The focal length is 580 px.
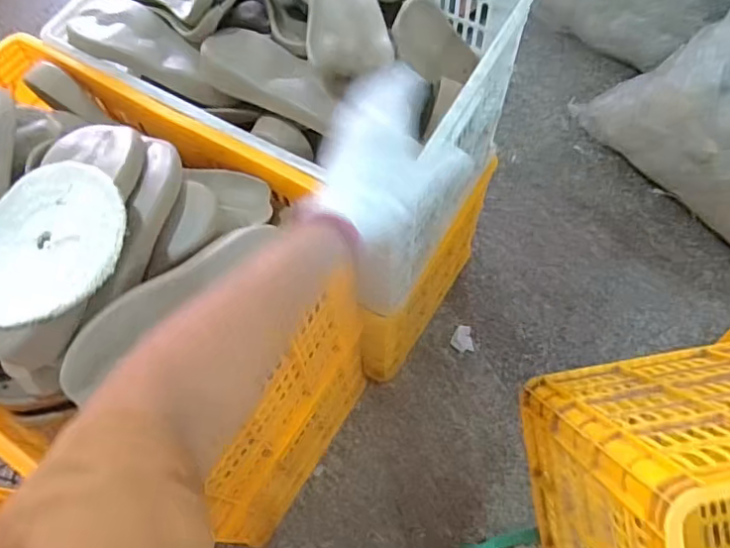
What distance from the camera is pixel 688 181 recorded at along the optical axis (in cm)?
157.2

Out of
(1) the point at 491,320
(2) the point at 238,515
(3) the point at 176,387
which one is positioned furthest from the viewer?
(1) the point at 491,320

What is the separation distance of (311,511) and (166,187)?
3.061 feet

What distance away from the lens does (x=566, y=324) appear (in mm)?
1527

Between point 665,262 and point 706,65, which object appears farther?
point 665,262

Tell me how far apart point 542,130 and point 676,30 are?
1.592 ft

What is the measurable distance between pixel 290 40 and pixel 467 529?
1095 mm

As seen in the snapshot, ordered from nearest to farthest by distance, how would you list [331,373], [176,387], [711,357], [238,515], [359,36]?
[176,387] < [359,36] < [711,357] < [238,515] < [331,373]

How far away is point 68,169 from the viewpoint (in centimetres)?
63.3

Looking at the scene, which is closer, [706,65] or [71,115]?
[71,115]

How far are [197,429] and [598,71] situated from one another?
1.997 m

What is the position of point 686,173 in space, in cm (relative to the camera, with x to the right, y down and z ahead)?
(85.7, -26.8, 156.7)

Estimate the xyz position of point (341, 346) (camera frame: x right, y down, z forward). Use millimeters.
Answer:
(-46, 133, 1063)

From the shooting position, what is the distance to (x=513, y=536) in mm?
969

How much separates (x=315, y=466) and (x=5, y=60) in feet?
3.398

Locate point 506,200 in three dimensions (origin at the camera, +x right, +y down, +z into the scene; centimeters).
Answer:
(41.6, -21.8, 171.8)

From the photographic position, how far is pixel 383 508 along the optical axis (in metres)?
1.345

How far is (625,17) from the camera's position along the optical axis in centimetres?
179.7

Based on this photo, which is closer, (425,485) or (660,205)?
(425,485)

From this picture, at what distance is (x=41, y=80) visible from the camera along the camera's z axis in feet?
2.921

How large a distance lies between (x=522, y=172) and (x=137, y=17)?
120.3cm

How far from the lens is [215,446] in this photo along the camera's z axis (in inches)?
13.71

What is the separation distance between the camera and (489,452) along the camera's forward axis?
1.389m
